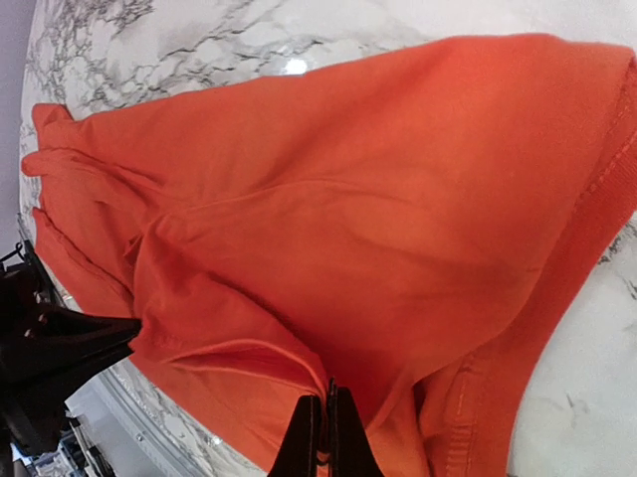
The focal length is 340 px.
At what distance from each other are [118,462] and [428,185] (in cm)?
76.1

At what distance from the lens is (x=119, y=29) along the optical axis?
0.710ft

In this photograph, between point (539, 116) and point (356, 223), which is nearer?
point (539, 116)

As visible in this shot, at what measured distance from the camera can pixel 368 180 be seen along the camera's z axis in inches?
4.57

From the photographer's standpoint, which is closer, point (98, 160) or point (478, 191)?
point (478, 191)

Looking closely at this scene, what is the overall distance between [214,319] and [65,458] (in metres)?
3.288

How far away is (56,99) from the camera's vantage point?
0.325 meters

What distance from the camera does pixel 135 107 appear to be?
0.655ft

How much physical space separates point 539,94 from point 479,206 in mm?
38

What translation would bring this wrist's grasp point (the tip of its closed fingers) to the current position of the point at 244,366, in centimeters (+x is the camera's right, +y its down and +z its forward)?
(-3.4, 1.3, 6.7)

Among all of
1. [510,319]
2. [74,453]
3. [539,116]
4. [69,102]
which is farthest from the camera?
[74,453]

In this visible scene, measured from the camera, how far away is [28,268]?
49.5 cm

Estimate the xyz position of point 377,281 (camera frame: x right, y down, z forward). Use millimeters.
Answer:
(25, 17, 124)

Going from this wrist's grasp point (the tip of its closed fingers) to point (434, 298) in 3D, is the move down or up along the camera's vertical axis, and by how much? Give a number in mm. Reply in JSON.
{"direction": "up", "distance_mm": 30}

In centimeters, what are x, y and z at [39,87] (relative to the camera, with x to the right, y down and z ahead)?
(-41.9, -22.9, 38.0)

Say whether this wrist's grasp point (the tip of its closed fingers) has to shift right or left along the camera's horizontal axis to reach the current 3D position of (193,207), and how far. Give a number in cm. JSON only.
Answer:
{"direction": "left", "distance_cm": 6.2}

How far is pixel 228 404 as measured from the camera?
0.645 feet

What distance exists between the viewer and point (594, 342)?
0.293 ft

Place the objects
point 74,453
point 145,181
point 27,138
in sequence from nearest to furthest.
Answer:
1. point 145,181
2. point 27,138
3. point 74,453

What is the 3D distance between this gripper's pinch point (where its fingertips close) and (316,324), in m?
0.052

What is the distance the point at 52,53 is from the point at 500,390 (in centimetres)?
57.6

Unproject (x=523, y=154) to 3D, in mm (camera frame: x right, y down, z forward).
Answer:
(59, -23, 82)

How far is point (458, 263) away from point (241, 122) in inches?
4.17

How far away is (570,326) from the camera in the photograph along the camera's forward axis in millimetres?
94

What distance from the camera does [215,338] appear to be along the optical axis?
0.172 meters

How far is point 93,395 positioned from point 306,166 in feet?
1.893
